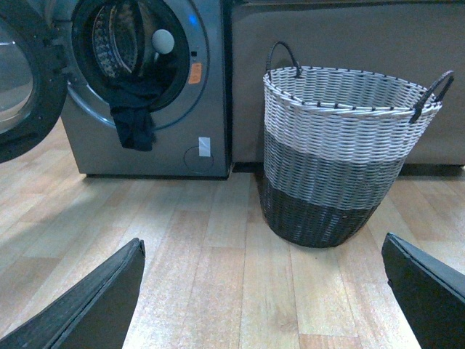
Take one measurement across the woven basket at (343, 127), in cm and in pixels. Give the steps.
Actual size ≈ 56.0 cm
Edges: (329, 246), (359, 70)
Size in pixels = √((359 − 329)² + (246 − 70)²) = 179 px
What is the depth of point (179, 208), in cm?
102.3
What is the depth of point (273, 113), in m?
0.674
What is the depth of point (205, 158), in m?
1.107
